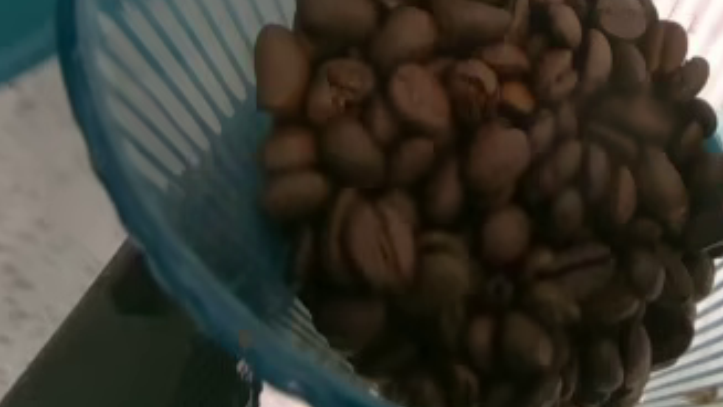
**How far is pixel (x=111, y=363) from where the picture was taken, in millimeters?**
80 mm

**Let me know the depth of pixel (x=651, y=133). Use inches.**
4.4 in

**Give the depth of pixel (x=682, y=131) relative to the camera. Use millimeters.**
115 mm

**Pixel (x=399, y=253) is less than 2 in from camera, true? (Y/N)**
N

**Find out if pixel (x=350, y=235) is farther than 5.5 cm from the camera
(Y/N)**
Y

